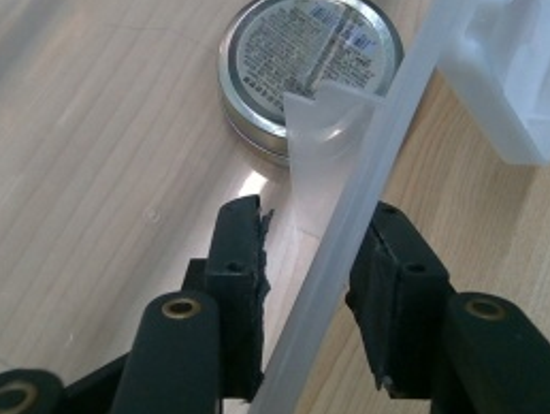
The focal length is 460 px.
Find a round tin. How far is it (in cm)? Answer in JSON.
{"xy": [308, 35], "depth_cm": 16.9}
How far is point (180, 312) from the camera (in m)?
0.07
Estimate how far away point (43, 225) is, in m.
0.18
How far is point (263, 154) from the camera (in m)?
0.18
